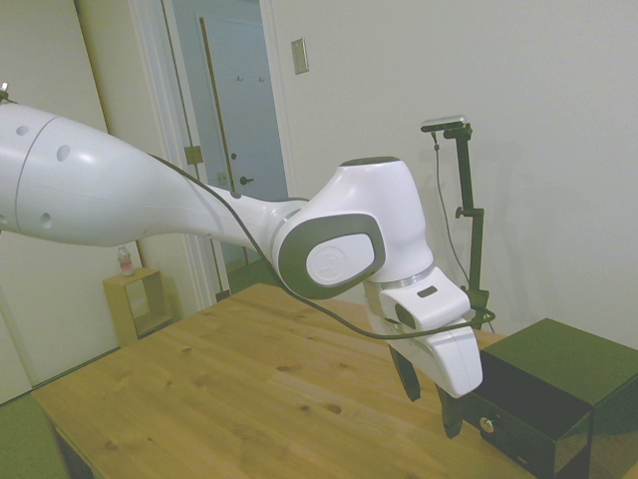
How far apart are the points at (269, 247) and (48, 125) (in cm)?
22.8
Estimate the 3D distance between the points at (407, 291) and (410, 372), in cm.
18.2
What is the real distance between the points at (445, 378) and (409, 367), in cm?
14.0
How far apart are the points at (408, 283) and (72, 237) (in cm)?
32.1
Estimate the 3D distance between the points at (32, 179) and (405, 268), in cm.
34.2
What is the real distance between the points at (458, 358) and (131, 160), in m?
0.359
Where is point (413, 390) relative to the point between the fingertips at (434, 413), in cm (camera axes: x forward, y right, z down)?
3.3, -2.0, -1.8
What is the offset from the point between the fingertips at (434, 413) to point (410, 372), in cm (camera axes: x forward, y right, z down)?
2.6, -2.6, -4.5
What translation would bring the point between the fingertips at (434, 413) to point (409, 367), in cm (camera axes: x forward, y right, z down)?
2.4, -2.7, -5.3
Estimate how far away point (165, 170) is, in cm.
39.6
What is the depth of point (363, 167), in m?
0.396
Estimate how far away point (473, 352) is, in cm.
39.4
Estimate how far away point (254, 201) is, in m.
0.485
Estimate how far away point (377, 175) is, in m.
0.394
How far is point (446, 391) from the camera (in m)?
0.435
